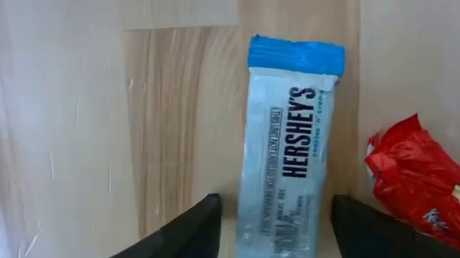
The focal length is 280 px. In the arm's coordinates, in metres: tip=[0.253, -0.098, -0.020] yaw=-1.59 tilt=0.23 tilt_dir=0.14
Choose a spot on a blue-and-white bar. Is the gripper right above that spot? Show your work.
Blue-and-white bar: at (287, 163)
Spot straight below the gripper: (278, 205)
Error right in the image ≈ 0.002 m
Error up in the image ≈ 0.019 m
Image right, in the arm's axes = (cos(yaw), sin(yaw)) = (cos(-1.59), sin(-1.59)) = (-0.019, -1.000)
Image up, in the arm's axes = (-sin(yaw), cos(yaw)) = (1.000, -0.019)
Move = error right × image right + error up × image up = 0.002 × (-0.019, -1.000) + 0.019 × (1.000, -0.019) = (0.019, -0.002) m
Goal = tip + move = (0.253, -0.098) + (0.019, -0.002) = (0.272, -0.100) m
Distance to move = √(0.019² + (-0.002)²) = 0.019 m
Lined up (within 0.02 m)? 0.019 < 0.02, so yes
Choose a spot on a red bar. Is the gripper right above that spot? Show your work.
Red bar: at (435, 202)
Spot straight below the gripper: (278, 205)
Error right in the image ≈ 0.049 m
Error up in the image ≈ 0.007 m
Image right, in the arm's axes = (cos(yaw), sin(yaw)) = (cos(-1.59), sin(-1.59)) = (-0.019, -1.000)
Image up, in the arm's axes = (-sin(yaw), cos(yaw)) = (1.000, -0.019)
Move = error right × image right + error up × image up = 0.049 × (-0.019, -1.000) + 0.007 × (1.000, -0.019) = (0.006, -0.049) m
Goal = tip + move = (0.253, -0.098) + (0.006, -0.049) = (0.259, -0.147) m
Distance to move = √(0.006² + (-0.049)²) = 0.049 m
Lined up (within 0.02 m)? 0.049 ≥ 0.02, so no
